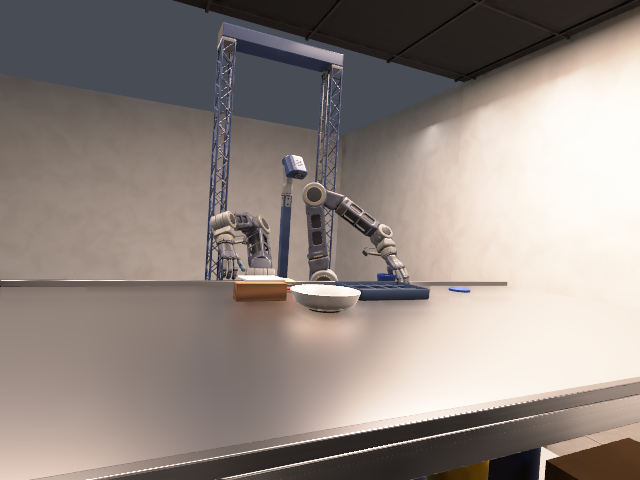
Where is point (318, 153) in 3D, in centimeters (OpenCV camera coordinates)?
(-0.8, -43.3, 194.9)

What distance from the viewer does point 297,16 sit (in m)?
3.80

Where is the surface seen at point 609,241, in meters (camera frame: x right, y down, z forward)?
(2.561, 0.013, 3.445)

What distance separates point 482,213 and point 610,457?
397.5 centimetres

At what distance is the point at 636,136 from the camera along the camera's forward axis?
3292 millimetres

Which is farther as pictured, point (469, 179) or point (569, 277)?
point (469, 179)

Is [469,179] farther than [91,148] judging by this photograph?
No

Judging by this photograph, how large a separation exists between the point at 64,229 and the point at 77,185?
748 mm

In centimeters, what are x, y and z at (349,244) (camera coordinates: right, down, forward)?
(59.5, 9.1, 786.1)

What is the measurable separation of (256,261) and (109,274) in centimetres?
611.9

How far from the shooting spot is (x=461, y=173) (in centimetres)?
510.7

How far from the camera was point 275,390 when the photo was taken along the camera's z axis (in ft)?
1.56

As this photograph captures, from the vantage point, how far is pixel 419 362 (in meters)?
0.62

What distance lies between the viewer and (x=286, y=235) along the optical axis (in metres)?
1.66

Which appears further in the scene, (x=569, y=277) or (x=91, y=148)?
(x=91, y=148)

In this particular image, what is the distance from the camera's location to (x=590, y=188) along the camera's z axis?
3613mm

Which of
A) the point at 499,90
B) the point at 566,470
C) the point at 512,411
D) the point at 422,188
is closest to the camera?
the point at 512,411

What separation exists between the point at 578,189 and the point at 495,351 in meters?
3.76

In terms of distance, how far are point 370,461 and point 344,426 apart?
3.9 centimetres

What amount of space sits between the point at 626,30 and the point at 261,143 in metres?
5.70

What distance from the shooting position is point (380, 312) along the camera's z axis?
1.00m

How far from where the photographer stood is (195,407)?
419 millimetres

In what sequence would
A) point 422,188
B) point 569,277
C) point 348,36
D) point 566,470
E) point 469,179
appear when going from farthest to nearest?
point 422,188, point 469,179, point 348,36, point 569,277, point 566,470
